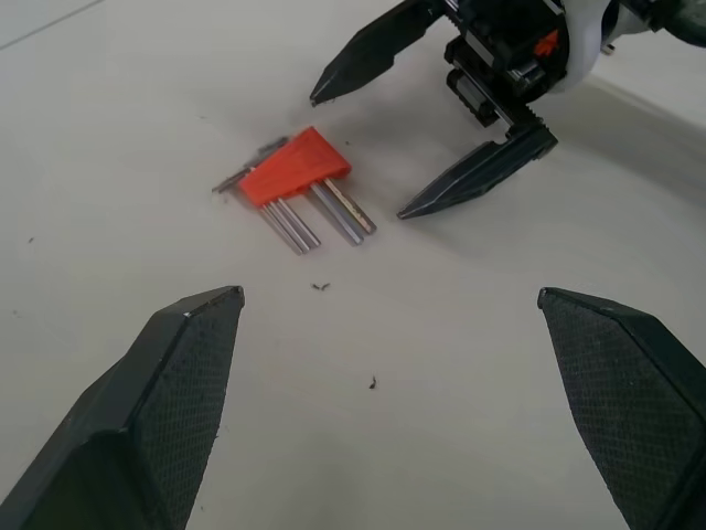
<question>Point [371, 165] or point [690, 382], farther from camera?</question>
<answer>Point [371, 165] sits farther back.</answer>
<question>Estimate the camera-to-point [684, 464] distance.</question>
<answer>Around 6.0 cm.</answer>
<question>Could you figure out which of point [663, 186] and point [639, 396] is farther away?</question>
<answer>Point [663, 186] is farther.</answer>
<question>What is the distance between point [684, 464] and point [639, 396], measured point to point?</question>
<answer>Estimated: 1.1 cm.</answer>
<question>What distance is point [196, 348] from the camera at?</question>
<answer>Somewhere near 7.4 cm.</answer>
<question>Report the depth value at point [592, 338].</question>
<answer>Approximately 8.2 cm.</answer>
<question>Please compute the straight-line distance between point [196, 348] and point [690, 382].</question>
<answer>It comes to 7.7 cm.</answer>
